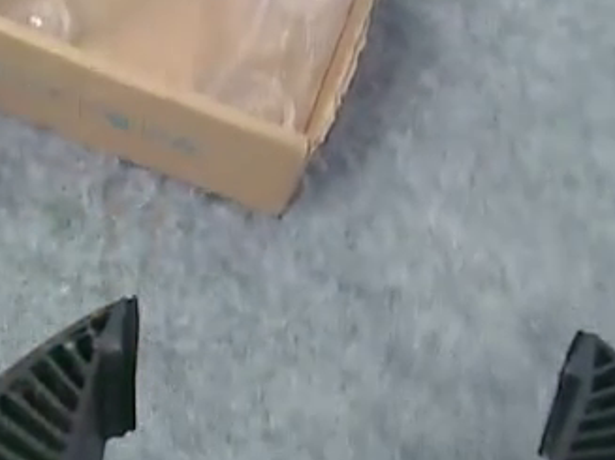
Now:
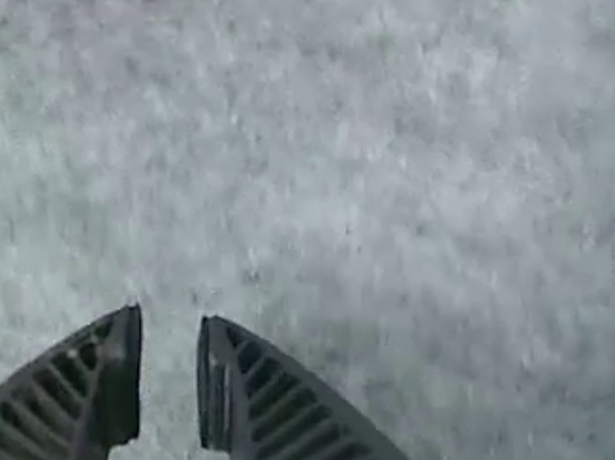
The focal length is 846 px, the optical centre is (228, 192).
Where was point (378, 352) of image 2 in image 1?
out of view
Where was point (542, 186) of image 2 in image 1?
[468, 429]
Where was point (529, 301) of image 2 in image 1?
out of view
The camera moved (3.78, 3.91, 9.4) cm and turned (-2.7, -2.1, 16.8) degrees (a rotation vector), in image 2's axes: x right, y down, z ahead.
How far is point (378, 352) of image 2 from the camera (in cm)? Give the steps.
In image 1: out of view, so can't triangulate
Depth by eye ≈ 17.3 cm
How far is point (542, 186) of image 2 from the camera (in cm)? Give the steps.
In image 1: (468, 429)
Lens distortion: small
Without the rotation = (468, 429) rotated by (2.7, 2.1, -16.8) degrees = (552, 306)
Shift in y = 306 - 186 = 120 px
Pixels from centre = 306 - 192 = 114 px
Depth = (focal length × move down - pixels from centre × move ahead) / shift = (846 × 3.91 - 114 × 9.4) / 120 = (3307.86 - 1071.6) / 120 = 2236.26 / 120 = 18.6 cm
